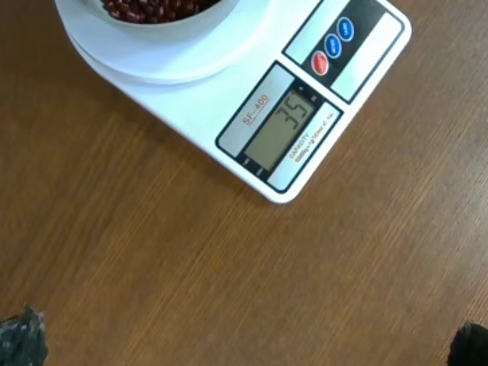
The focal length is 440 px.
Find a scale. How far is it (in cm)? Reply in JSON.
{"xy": [258, 86], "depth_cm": 28.0}
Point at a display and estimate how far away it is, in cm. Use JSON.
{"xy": [284, 124], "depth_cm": 28.1}
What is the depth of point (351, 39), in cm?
28.7
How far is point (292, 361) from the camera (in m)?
0.28
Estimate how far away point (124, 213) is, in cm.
29.4
